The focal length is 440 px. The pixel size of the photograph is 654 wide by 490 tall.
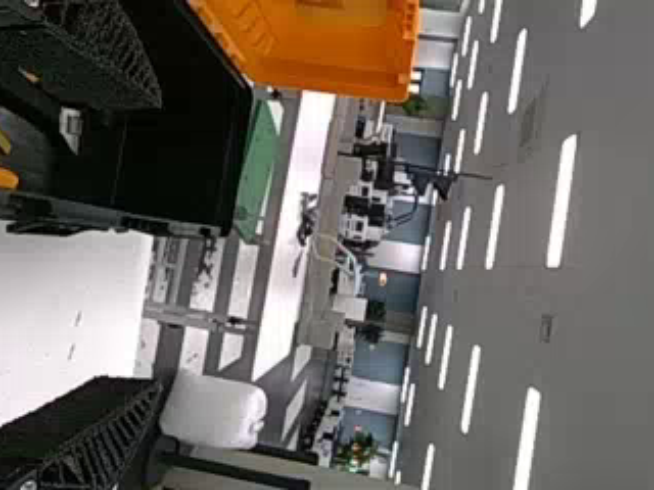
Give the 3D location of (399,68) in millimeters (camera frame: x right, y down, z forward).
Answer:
(74, -180, 448)

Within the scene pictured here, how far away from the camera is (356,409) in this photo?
40.531 ft

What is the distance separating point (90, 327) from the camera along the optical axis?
0.522 meters

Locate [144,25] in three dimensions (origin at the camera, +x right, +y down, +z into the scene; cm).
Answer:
(-15.2, -18.3, 36.6)

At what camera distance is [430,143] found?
12.133 metres

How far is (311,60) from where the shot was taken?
0.496 metres

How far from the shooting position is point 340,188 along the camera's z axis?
7.438m

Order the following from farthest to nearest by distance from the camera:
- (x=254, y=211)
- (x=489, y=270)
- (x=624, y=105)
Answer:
(x=489, y=270) → (x=624, y=105) → (x=254, y=211)

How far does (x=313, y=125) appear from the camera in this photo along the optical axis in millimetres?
1687

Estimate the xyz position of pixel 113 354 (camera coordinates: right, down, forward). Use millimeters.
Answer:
(-277, 142, 574)

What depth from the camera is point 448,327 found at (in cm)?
881.6

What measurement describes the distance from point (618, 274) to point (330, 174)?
14.348ft

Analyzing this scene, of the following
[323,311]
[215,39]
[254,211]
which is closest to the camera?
[215,39]

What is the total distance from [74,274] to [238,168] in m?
0.212

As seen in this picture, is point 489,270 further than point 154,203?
Yes

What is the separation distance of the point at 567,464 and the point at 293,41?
3864 mm

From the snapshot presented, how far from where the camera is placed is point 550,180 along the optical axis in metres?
4.741

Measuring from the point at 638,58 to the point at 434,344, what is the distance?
765.2cm

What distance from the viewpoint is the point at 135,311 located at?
0.612 m

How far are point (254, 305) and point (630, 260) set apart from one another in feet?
9.635

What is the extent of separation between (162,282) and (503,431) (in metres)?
4.221

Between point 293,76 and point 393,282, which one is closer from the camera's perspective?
point 293,76

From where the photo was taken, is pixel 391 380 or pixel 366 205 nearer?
pixel 366 205
